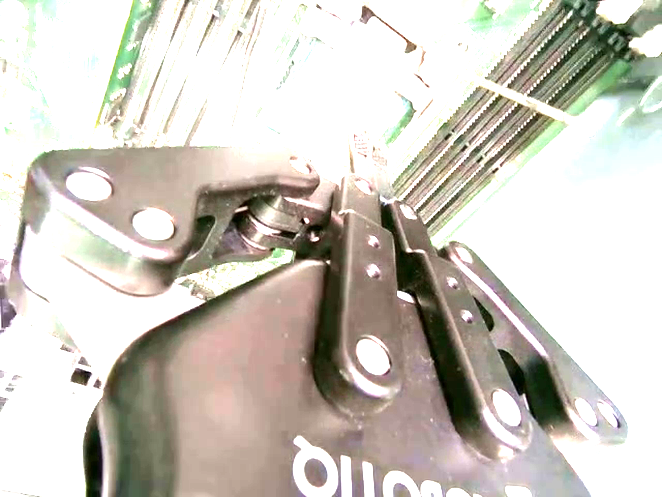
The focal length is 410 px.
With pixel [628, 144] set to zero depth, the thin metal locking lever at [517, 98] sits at -0.030 m.
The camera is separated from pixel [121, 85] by 0.154 m.
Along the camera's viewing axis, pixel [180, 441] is 0.051 m out.
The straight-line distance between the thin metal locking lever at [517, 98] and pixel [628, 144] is 0.065 m.
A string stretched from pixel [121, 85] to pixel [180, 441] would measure 0.147 m.
